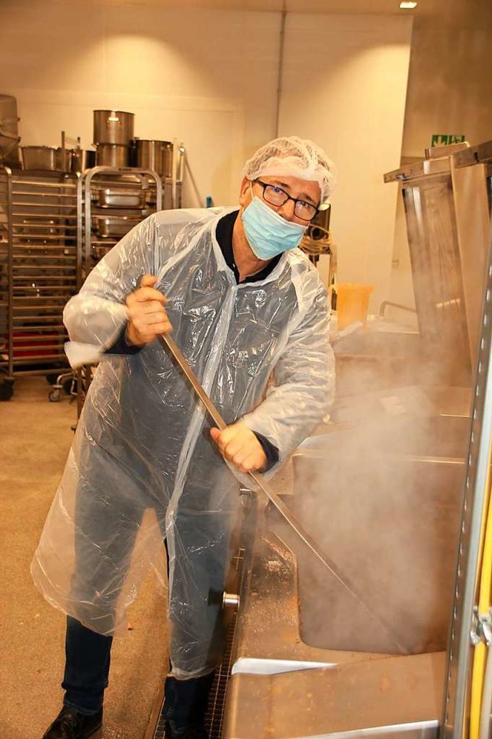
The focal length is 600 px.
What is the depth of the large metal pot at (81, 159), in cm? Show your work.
Endpoints: (80, 148), (80, 172)
Physical span ≈ 18.7 cm
Apparent span = 172 − 148 = 24 px
Distance = focal length × physical span ÷ apparent span = 600 × 18.7 ÷ 24 = 467.5 cm
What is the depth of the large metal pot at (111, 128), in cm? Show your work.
Endpoints: (92, 127), (134, 127)
Physical span ≈ 29.8 cm
Apparent span = 134 − 92 = 42 px
Distance = focal length × physical span ÷ apparent span = 600 × 29.8 ÷ 42 = 425.7 cm
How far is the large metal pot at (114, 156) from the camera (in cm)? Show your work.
Endpoints: (95, 155), (128, 155)
Physical span ≈ 24.4 cm
Apparent span = 128 − 95 = 33 px
Distance = focal length × physical span ÷ apparent span = 600 × 24.4 ÷ 33 = 443.6 cm
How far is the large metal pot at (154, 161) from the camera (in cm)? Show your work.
Endpoints: (163, 140), (163, 179)
Physical span ≈ 28.4 cm
Apparent span = 179 − 140 = 39 px
Distance = focal length × physical span ÷ apparent span = 600 × 28.4 ÷ 39 = 436.9 cm
